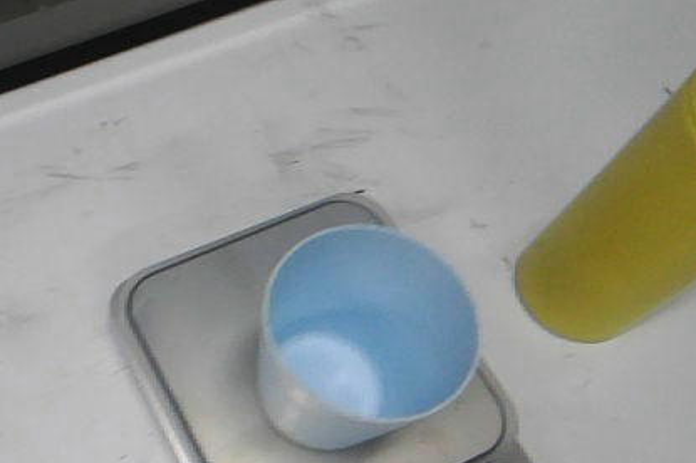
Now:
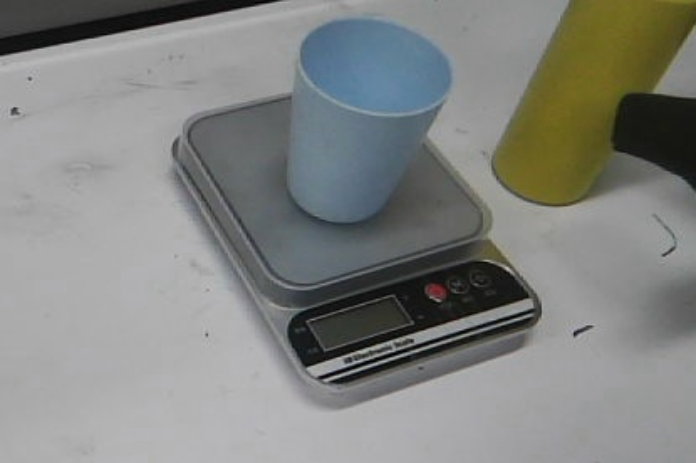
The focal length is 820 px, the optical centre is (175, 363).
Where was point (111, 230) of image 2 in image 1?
[37, 426]
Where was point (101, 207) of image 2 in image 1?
[23, 387]
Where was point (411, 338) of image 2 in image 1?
out of view
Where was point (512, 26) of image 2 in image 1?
[545, 36]
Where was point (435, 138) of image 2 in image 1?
[444, 237]
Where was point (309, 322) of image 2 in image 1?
out of view
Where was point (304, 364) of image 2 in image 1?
out of view
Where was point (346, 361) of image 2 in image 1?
out of view
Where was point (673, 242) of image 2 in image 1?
out of view
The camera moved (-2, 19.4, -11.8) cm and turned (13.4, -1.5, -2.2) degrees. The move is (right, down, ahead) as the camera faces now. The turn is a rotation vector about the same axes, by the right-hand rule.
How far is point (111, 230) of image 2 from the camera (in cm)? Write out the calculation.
Match in image 1: (37, 426)
Lens distortion: small
Corrected for the turn = (37, 426) rotated by (-13.4, 1.5, 2.2) degrees = (47, 620)
Parallax in y = 620 − 230 = 390 px
Pixels from centre = 620 − 363 = 257 px
Depth = (focal length × move down − pixels from centre × move ahead) ÷ parallax = (820 × 19.4 − 257 × (-11.8)) ÷ 390 = (15908 − (-3032.6)) ÷ 390 = 18940.6 ÷ 390 = 48.6 cm
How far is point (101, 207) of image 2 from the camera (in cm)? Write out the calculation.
Match in image 1: (23, 387)
Lens distortion: small
Corrected for the turn = (23, 387) rotated by (-13.4, 1.5, 2.2) degrees = (36, 578)
Parallax in y = 578 − 207 = 371 px
Pixels from centre = 578 − 363 = 215 px
Depth = (focal length × move down − pixels from centre × move ahead) ÷ parallax = (820 × 19.4 − 215 × (-11.8)) ÷ 371 = (15908 − (-2537)) ÷ 371 = 18445 ÷ 371 = 49.7 cm
